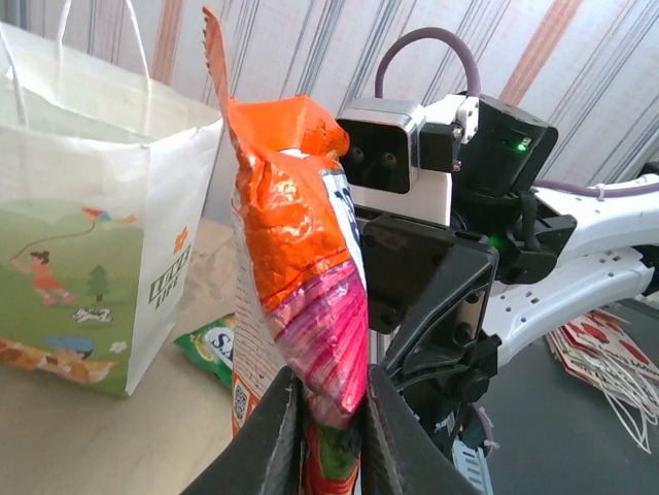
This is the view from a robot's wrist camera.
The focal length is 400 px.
Q: In this photo, does the point at column 615, row 94 lie less than 100 centimeters from the point the shot was taken from? (yes/no)
A: yes
Q: Work out how far the point at column 454, row 167 is from the camera's viewpoint. In centimeters, please.
A: 19.8
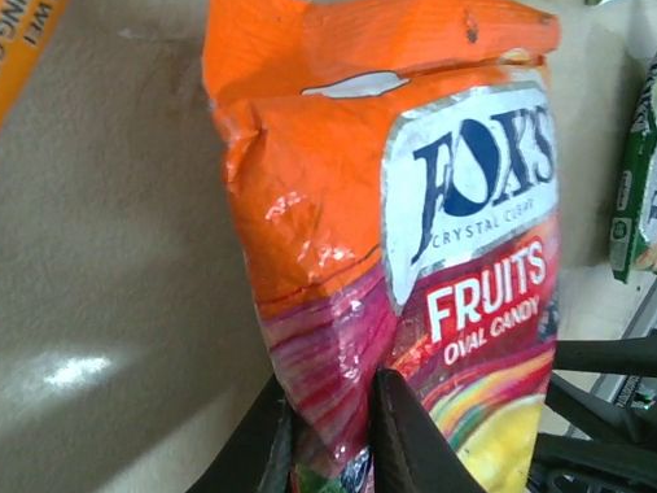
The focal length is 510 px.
Q: In this photo, does the point at column 607, row 379 lie less than 20 centimeters from the point the shot was taken from? (yes/no)
A: no
Q: Work out how far the point at column 277, row 358 is from the camera's viewpoint. In centimeters, please.
A: 7.6
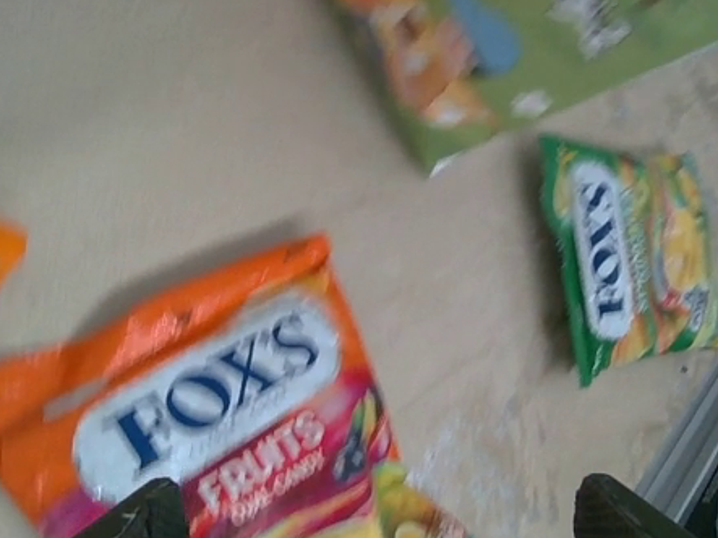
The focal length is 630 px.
Q: In this photo, does the point at column 264, row 198 lie less than 20 centimeters from the point the shot was taken from? (yes/no)
A: no
Q: Work out how far the point at column 457, row 295 is from the camera's viewpoint. In centimeters, please.
A: 30.9
